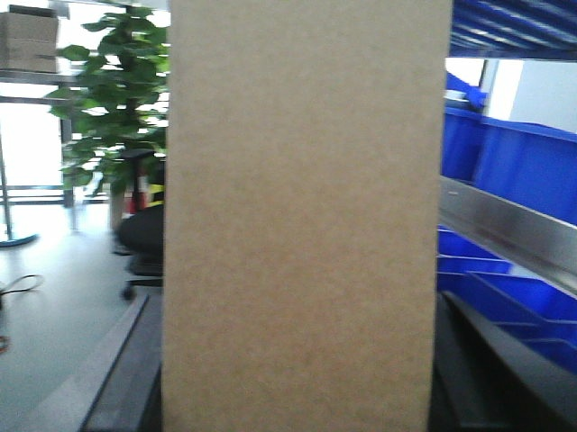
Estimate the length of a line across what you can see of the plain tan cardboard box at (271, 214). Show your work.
Actual span ≈ 4.9 cm
Opposite edges: (166, 212), (437, 219)
Span in the image = √((437 - 166)² + (219 - 212)²) = 271 px
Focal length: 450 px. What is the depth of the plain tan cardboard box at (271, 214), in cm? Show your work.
Depth = focal length · actual span / span in the image = 450 · 4.9 / 271 = 8.1 cm
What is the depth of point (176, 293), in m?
0.079
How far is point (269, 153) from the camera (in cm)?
8.4
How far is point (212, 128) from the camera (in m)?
0.081
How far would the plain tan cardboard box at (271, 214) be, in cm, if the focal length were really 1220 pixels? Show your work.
Depth = focal length · actual span / span in the image = 1220 · 4.9 / 271 = 22.1 cm
